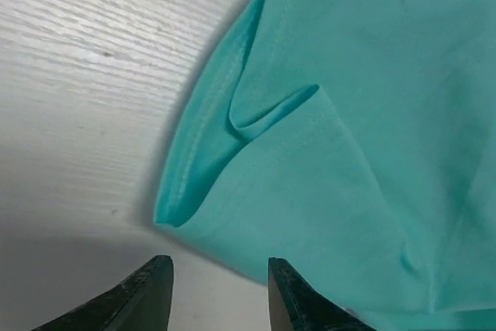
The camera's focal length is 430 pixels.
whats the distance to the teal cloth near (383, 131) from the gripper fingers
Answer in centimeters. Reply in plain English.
15.3 cm.
